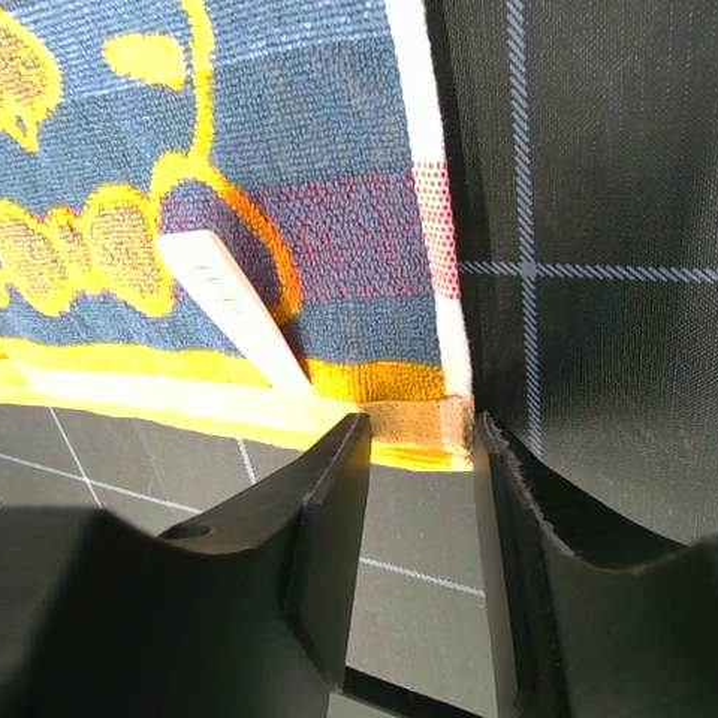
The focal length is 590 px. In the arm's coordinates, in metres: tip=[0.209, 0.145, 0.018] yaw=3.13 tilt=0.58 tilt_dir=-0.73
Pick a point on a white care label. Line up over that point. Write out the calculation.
White care label: at (196, 258)
Where the gripper would land: (422, 425)
Error right in the image ≈ -0.058 m
Error up in the image ≈ 0.038 m
Image right, in the arm's axes = (cos(yaw), sin(yaw)) = (cos(3.13), sin(3.13)) = (-1.000, 0.012)
Image up, in the arm's axes = (-sin(yaw), cos(yaw)) = (-0.012, -1.000)
Move = error right × image right + error up × image up = -0.058 × (-1.000, 0.012) + 0.038 × (-0.012, -1.000) = (0.058, -0.039) m
Goal = tip + move = (0.209, 0.145) + (0.058, -0.039) = (0.267, 0.106) m
Length of the move = √(0.058² + (-0.039)²) = 0.070 m
Lined up already (within 0.02 m)? 0.070 ≥ 0.02, so no
